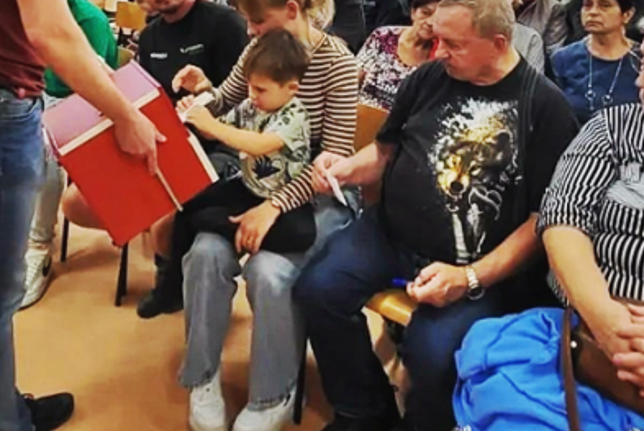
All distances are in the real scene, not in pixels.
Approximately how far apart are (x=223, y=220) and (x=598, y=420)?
1050 mm

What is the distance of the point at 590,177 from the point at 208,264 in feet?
3.11

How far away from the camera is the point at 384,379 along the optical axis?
6.92 ft

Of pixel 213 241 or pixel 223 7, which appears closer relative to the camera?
pixel 213 241

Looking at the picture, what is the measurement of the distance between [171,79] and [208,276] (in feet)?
2.99

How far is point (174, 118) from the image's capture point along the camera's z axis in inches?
72.3

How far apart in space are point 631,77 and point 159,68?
4.97ft

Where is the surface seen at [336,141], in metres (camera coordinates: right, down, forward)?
(0.04, -0.19, 2.21)

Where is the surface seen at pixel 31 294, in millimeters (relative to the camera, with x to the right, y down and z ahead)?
(-984, 265, 2891)

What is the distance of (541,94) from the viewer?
1.88 meters

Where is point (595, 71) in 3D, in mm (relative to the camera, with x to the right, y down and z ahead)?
(880, -465, 2712)

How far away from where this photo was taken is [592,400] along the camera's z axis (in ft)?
4.78

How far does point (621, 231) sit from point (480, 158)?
0.41 m

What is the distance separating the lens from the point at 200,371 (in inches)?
84.4

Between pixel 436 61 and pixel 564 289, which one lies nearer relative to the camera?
pixel 564 289

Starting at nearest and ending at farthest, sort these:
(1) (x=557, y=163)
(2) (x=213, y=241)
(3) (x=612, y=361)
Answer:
1. (3) (x=612, y=361)
2. (1) (x=557, y=163)
3. (2) (x=213, y=241)

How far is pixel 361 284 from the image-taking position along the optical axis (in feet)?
6.58

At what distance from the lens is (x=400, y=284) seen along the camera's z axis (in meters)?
2.07

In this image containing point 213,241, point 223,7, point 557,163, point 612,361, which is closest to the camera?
point 612,361

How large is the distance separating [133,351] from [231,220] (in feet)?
2.29

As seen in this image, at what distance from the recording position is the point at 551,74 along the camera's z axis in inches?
117

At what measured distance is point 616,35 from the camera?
8.97ft

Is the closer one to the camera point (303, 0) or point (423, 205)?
point (423, 205)
